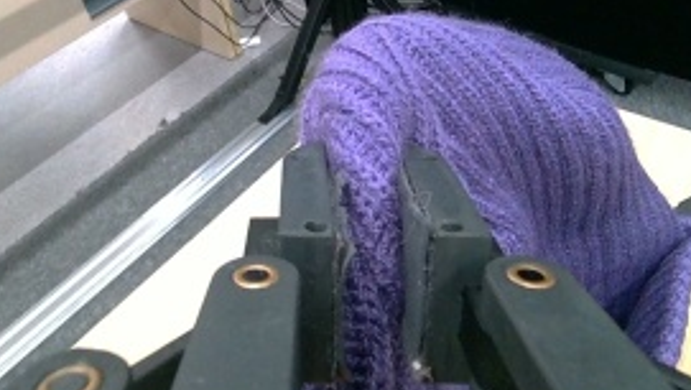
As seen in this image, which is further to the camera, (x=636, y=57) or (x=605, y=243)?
(x=636, y=57)

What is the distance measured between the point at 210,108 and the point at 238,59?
0.733 ft

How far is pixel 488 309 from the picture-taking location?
0.239 ft

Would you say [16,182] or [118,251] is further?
[16,182]

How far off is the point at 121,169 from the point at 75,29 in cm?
35.9

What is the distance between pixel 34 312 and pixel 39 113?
0.702 m

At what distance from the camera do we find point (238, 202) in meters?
0.494

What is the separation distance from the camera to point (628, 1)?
4.159 ft

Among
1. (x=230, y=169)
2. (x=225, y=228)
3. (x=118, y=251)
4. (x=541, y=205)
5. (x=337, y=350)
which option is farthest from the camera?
(x=230, y=169)

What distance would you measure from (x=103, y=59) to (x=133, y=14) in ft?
0.734

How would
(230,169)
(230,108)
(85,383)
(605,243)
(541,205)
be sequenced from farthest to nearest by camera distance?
1. (230,108)
2. (230,169)
3. (605,243)
4. (541,205)
5. (85,383)

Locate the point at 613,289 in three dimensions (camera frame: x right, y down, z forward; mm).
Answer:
(90, 31, 196)

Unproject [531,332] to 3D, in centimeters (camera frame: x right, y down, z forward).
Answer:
(2.0, 1.5, 6.3)

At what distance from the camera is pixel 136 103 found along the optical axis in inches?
60.71

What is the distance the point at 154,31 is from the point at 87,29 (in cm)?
56.4

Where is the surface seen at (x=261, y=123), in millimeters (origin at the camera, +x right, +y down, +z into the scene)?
(-221, -186, 1421)

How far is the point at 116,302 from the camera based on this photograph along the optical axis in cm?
112.0

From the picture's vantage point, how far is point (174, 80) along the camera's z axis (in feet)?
5.239

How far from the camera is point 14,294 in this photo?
1.156 meters

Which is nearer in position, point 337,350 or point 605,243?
point 337,350

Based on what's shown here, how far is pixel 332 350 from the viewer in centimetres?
8.3

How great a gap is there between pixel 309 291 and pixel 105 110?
1628mm

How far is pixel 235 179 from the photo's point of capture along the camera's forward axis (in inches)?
51.62
